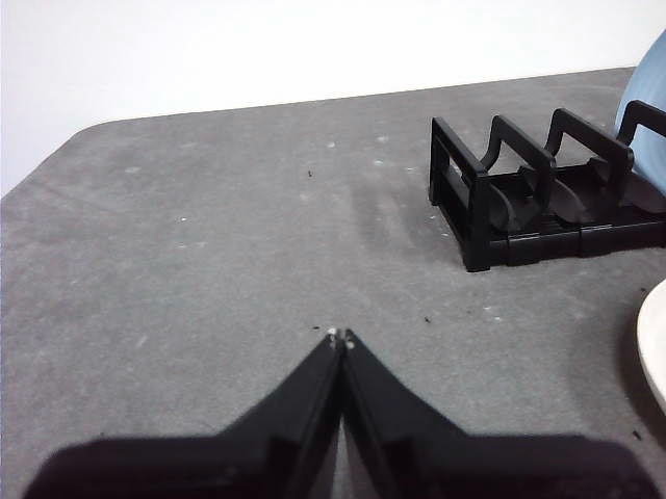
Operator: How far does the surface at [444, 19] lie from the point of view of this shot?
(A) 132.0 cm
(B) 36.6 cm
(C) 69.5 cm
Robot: (C) 69.5 cm
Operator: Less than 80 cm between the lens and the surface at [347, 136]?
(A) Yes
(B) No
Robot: (A) Yes
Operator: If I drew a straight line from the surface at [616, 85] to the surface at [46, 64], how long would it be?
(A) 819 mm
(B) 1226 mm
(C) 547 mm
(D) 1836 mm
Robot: (A) 819 mm
